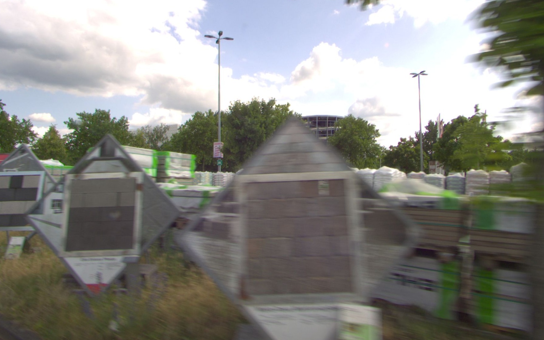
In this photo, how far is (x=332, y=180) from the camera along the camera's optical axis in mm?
2385

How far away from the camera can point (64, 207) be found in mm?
3620

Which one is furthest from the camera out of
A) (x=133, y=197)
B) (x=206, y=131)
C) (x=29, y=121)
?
(x=29, y=121)

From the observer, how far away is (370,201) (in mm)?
2339

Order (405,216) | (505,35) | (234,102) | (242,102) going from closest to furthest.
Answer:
(505,35)
(405,216)
(234,102)
(242,102)

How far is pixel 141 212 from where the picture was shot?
11.7 feet

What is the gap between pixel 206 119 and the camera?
51892 millimetres

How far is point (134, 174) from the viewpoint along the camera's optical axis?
365 cm

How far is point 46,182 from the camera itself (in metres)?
5.10

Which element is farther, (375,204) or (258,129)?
(258,129)

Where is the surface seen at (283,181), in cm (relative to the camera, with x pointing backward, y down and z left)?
(-238, 8, -9)

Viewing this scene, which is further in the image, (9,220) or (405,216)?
(9,220)

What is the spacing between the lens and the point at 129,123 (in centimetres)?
4718

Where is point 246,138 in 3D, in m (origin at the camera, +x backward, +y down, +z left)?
(-23.64, -2.27, 1.90)

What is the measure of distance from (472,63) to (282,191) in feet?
4.70

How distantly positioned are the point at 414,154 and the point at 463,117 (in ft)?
51.1

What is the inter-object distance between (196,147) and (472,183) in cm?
4712

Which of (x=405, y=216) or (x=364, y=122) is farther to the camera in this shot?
(x=364, y=122)

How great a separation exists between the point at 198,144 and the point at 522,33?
5158cm

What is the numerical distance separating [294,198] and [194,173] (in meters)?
5.18

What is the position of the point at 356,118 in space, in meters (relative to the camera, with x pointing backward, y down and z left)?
(-59.98, -9.48, -16.10)

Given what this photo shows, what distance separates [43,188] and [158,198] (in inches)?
106

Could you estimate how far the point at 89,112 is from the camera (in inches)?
1804
